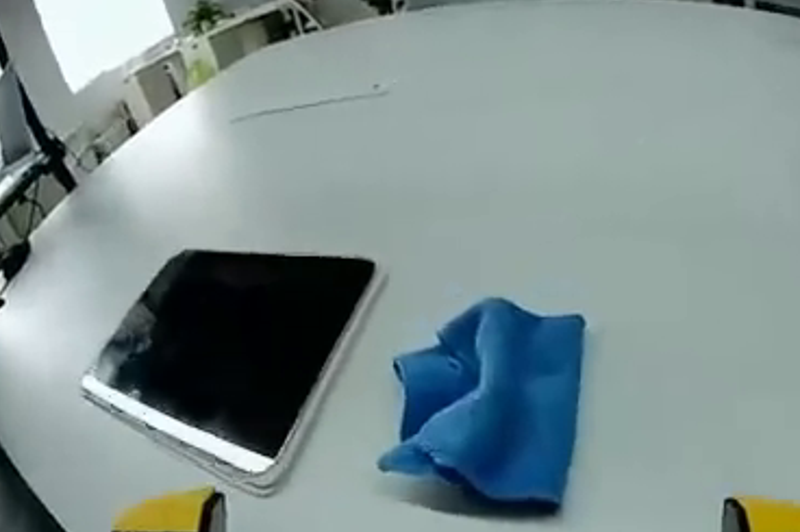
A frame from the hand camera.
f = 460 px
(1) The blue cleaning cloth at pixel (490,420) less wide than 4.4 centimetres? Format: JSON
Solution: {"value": false}
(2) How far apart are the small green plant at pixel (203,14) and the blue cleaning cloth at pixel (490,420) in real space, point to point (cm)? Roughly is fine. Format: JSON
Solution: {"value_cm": 509}
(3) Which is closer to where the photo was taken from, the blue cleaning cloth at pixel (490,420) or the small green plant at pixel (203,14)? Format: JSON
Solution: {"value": "blue cleaning cloth"}
